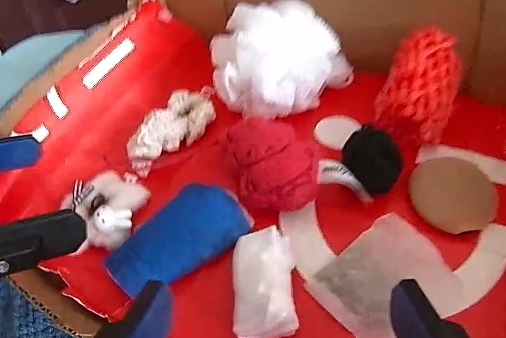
Width of the small black ball @ [372, 157] please. A rough figure will do.
4 cm.
What's the depth to the flat translucent sachet @ [372, 284]? A rough figure will do.
17 cm.
Depth reading at the small black ball @ [372, 157]? A rough figure will do.
20 cm.
What's the 3D distance the small black ball @ [372, 157] to the flat translucent sachet @ [372, 284]? A rough figure will do.
7 cm.
